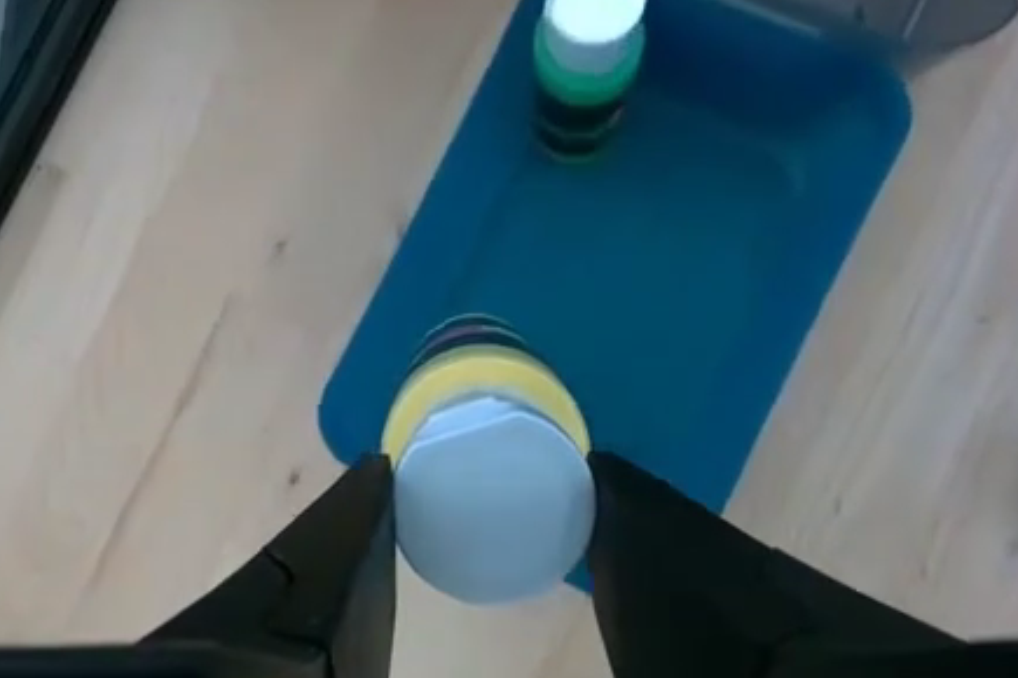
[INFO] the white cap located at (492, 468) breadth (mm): 24
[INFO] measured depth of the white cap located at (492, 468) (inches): 4
